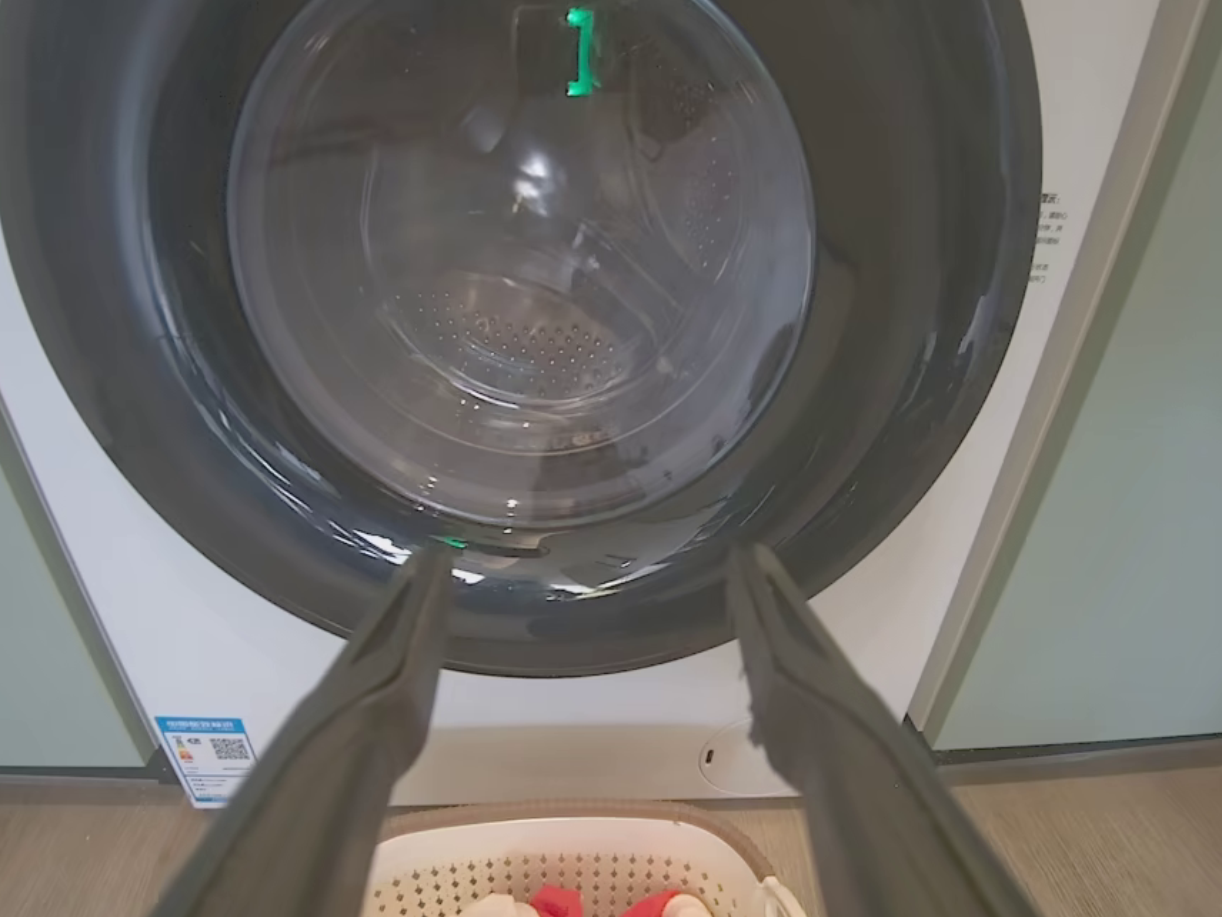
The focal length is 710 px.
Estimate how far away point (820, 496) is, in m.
0.40
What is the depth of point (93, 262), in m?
0.33
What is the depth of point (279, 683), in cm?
51.8
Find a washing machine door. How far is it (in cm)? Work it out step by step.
Position in the image: (130, 344)
Opposite edges: (37, 333), (1011, 333)
Size in the image = 1011 - 37 = 974 px
Physical size: about 47.5 cm
Depth = focal length * physical size / size in the image = 710 * 47.5 / 974 = 34.6 cm
